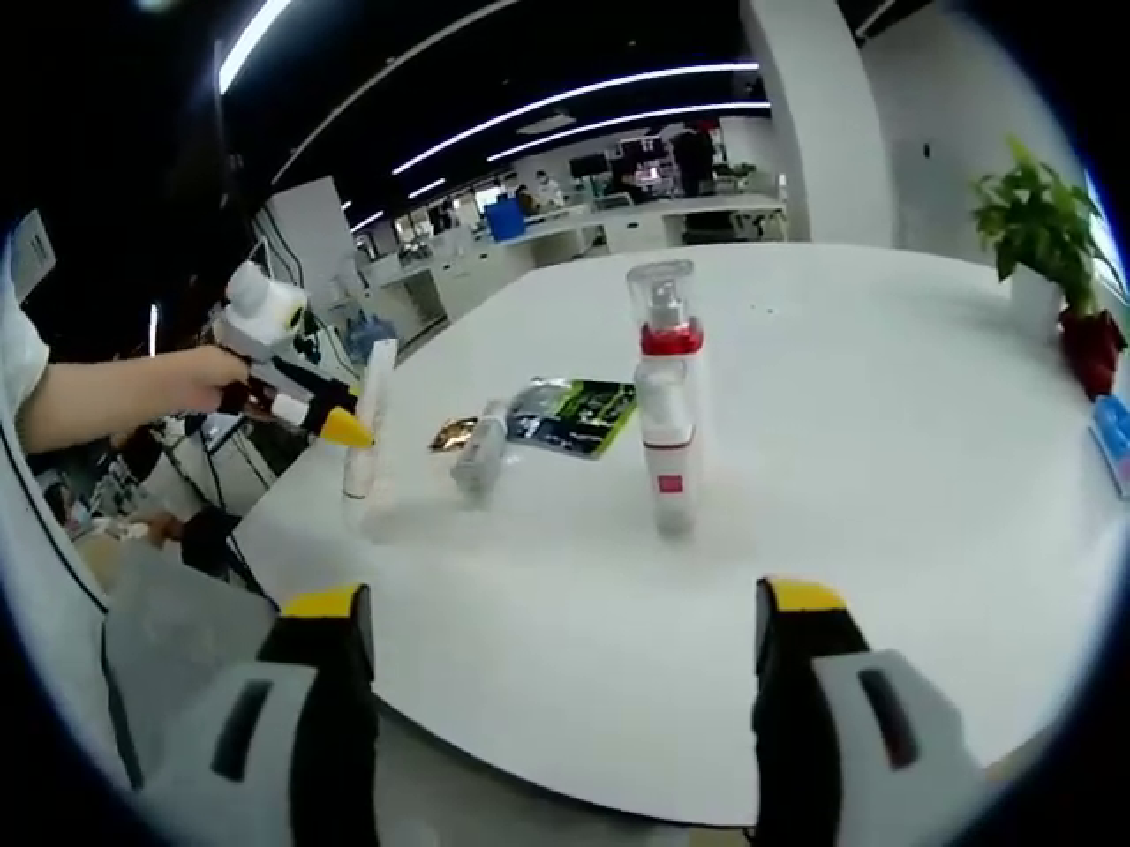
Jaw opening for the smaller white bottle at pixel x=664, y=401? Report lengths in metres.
Around 0.027 metres.
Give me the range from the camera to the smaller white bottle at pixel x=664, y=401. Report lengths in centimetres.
Around 19.1 centimetres.
